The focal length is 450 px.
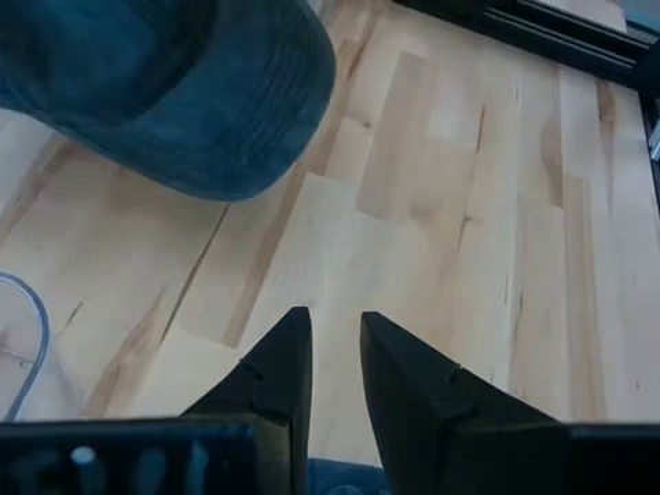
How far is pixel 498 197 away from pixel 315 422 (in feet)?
0.862

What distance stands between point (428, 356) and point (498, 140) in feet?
1.372

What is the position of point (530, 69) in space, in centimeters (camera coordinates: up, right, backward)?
(20.5, 22.9, -52.7)

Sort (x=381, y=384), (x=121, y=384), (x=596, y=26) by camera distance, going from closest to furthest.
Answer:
(x=381, y=384), (x=121, y=384), (x=596, y=26)

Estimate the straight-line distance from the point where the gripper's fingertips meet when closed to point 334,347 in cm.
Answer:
19.4

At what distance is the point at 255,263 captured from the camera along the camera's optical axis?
0.316 m

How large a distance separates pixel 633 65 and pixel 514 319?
372 mm

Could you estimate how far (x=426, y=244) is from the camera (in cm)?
36.5

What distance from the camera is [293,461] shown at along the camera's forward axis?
0.201 feet

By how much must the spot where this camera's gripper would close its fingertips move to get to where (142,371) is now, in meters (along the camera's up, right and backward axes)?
(-0.055, -0.115, -0.148)

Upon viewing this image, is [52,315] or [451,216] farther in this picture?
[451,216]

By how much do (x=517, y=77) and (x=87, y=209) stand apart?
0.465 m

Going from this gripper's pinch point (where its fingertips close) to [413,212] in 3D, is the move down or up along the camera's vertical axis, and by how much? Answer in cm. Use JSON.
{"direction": "up", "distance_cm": 4.9}

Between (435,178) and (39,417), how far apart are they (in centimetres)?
34.4

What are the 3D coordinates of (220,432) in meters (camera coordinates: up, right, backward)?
(-0.015, -0.009, -0.034)

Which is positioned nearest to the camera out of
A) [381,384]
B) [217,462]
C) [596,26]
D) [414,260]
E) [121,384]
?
[217,462]

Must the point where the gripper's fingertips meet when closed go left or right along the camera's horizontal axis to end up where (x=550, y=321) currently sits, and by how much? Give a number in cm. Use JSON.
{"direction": "right", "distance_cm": 16.8}

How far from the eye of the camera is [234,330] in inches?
11.28

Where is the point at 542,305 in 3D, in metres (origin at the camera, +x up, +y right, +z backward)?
(-0.046, 0.167, -0.362)

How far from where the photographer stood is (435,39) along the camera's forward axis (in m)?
0.515

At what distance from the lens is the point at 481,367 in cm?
31.8

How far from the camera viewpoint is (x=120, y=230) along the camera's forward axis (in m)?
0.301

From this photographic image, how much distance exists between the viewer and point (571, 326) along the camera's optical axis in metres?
0.359

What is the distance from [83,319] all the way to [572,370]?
13.46 inches

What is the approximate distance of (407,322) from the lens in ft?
1.059

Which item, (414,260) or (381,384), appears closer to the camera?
(381,384)
